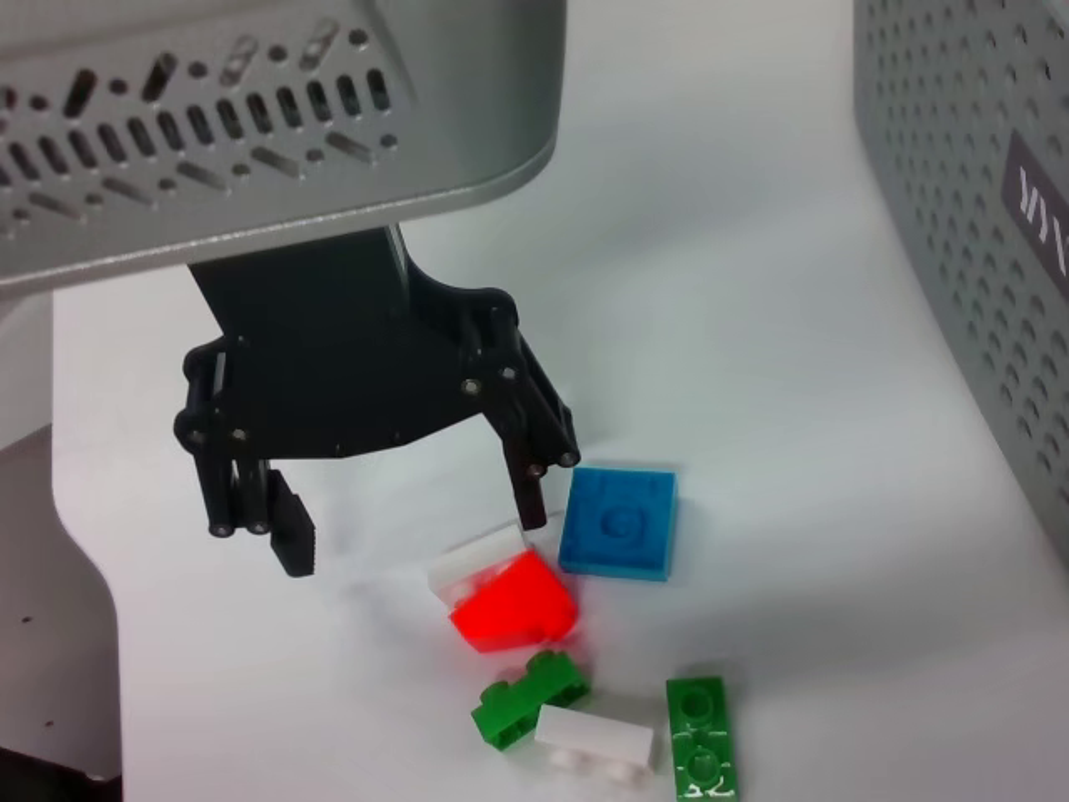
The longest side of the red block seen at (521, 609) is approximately 31 millimetres.
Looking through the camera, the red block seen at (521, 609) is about 289 millimetres away.
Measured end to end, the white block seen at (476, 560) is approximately 31 millimetres.
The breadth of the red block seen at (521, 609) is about 22 millimetres.
